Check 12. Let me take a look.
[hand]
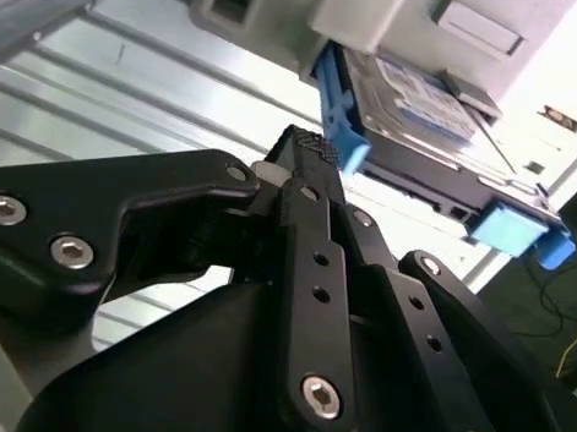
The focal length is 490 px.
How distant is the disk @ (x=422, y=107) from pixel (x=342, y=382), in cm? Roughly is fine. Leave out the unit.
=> 20
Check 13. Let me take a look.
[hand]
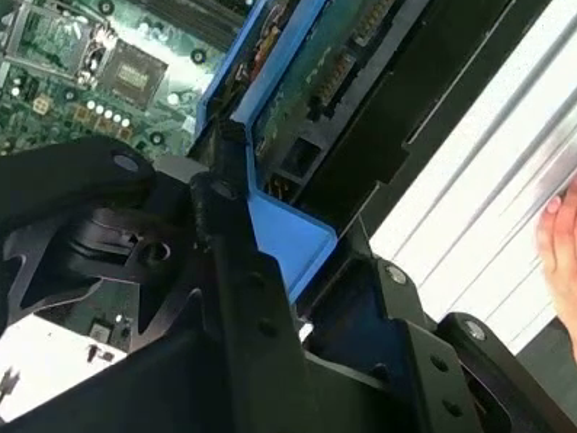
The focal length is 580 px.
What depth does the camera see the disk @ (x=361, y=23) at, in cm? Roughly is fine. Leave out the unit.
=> 12
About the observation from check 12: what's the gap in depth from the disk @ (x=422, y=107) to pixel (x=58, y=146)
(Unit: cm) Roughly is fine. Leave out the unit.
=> 13
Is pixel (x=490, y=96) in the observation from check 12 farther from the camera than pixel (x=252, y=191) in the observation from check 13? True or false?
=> True
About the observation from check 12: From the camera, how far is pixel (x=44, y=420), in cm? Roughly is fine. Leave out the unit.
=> 6
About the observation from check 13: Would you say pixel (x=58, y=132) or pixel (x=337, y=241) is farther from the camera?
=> pixel (x=58, y=132)
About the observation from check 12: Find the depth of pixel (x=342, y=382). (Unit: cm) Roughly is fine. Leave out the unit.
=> 7
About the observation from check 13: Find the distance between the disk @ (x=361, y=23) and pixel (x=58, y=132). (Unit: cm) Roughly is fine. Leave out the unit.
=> 38
